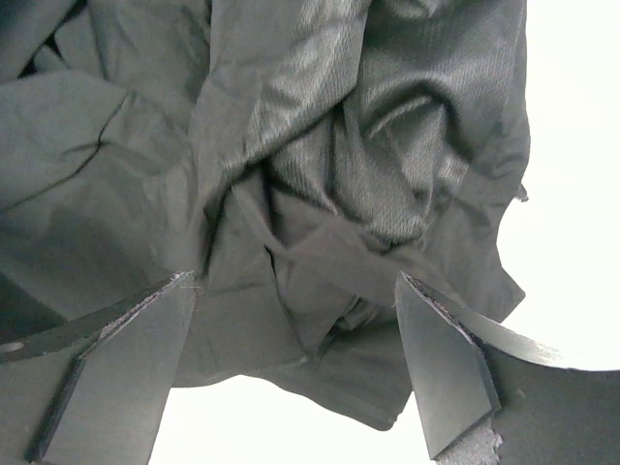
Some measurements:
Q1. Along the viewing direction, how far away is point <187, 37>?
[a] 16cm
[b] 25cm
A1. [b] 25cm

Q2. Report the depth value at point <583, 134>.
[a] 54cm
[b] 25cm
[c] 115cm
[d] 245cm
A2. [b] 25cm

Q3. Which has the larger distance to the camera, point <224, 285> or point <146, 439>?
[a] point <146, 439>
[b] point <224, 285>
A3. [b] point <224, 285>

